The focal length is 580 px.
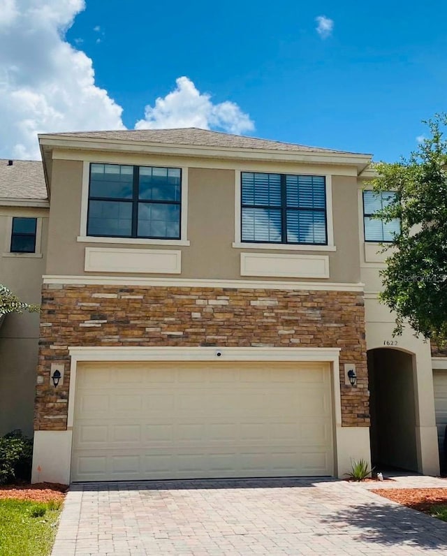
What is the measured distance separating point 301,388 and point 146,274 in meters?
4.34

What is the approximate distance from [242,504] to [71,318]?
5.29 meters

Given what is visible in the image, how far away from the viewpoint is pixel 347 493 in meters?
11.0

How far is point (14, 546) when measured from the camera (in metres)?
6.79

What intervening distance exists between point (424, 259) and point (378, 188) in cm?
188

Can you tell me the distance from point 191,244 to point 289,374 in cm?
368

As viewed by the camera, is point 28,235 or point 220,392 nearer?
point 220,392

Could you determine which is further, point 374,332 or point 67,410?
point 374,332

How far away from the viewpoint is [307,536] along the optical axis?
7.80 m

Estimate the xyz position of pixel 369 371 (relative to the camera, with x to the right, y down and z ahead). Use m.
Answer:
(4.22, 2.72, 16.81)

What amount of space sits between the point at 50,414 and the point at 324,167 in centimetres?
829

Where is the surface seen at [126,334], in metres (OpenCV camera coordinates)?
(-2.08, 1.22, 12.48)

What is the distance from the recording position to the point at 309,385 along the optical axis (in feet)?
43.4

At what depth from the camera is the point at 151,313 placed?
41.5 feet

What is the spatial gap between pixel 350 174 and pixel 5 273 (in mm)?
9054

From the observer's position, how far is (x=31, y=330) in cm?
1484

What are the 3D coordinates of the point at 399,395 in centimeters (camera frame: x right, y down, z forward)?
(455, 304, 1498)

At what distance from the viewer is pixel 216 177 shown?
1345cm

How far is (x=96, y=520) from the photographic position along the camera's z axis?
8.51 meters

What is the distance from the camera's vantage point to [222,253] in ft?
43.2

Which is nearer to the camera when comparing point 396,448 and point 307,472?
point 307,472
